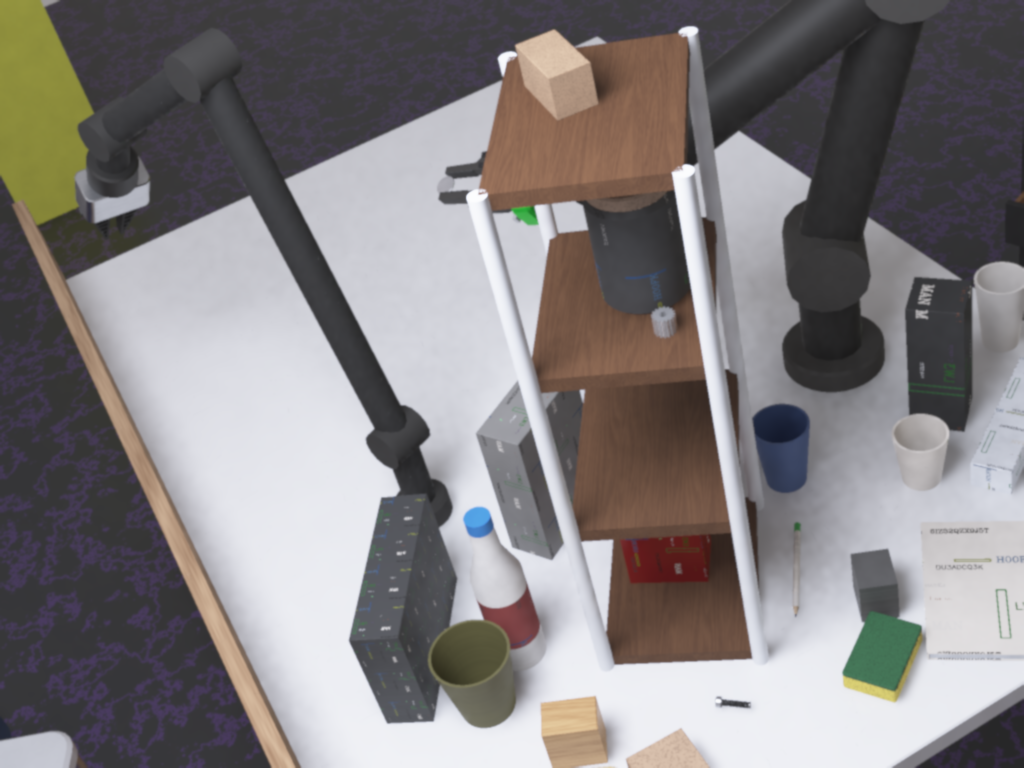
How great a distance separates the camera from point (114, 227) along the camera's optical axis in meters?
3.97

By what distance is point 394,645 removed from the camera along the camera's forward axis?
150.7 centimetres

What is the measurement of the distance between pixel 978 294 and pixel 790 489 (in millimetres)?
356

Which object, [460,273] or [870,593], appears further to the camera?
[460,273]

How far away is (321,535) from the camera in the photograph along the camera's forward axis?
1.86 metres

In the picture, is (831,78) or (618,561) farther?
(831,78)

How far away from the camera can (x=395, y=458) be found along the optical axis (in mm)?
1725

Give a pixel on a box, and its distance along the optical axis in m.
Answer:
(557, 74), 1.219 m

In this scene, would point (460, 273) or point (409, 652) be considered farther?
point (460, 273)

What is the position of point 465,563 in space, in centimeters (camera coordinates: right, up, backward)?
(-5.8, -22.5, -176.7)

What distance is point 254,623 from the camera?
176.8cm

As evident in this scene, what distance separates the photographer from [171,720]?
260.2cm

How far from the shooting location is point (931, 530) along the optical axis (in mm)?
1634

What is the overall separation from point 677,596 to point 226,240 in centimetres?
117.8

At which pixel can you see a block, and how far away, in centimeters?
[574, 732], 147.0 centimeters

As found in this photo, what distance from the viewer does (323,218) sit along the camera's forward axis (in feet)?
8.00

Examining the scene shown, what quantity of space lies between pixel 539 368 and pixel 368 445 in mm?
479

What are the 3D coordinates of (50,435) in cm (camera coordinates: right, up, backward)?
(-108.8, -12.1, -332.1)

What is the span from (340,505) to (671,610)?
0.51 m
